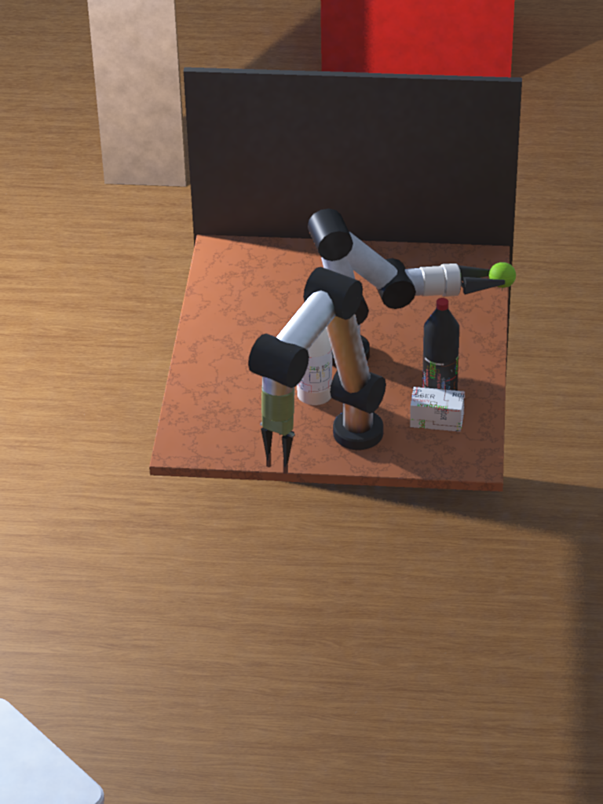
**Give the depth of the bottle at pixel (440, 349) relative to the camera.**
539 centimetres

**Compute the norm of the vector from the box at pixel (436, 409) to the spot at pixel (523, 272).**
203 centimetres

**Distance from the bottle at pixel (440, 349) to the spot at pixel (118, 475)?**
157 centimetres

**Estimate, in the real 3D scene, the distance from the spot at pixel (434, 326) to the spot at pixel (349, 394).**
27 centimetres

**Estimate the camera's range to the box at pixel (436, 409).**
542 centimetres

